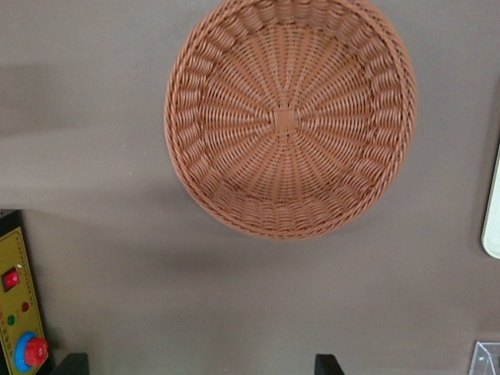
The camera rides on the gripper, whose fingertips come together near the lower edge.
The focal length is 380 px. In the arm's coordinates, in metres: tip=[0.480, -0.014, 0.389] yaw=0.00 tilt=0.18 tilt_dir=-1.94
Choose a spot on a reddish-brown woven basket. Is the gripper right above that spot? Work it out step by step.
Reddish-brown woven basket: pixel (291, 103)
Going straight down, the gripper lands at: (240, 185)
Gap right in the image ≈ 0.065 m
Gap up in the image ≈ 0.105 m
Image right, in the arm's axes = (cos(yaw), sin(yaw)) = (cos(0.00), sin(0.00)) = (1.000, 0.000)
Image up, in the arm's axes = (-sin(yaw), cos(yaw)) = (0.000, 1.000)
Move = gap right × image right + gap up × image up = 0.065 × (1.000, 0.000) + 0.105 × (0.000, 1.000) = (0.065, 0.105) m
Target = tip + move = (0.480, -0.014) + (0.065, 0.105) = (0.545, 0.091) m
Distance to move = √(0.065² + 0.105²) = 0.123 m
Lined up (within 0.02 m)? 0.123 ≥ 0.02, so no
